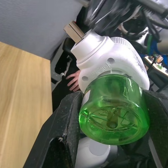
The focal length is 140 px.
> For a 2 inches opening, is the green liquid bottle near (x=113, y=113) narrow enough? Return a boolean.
true
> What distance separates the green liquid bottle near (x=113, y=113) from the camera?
8.2 centimeters
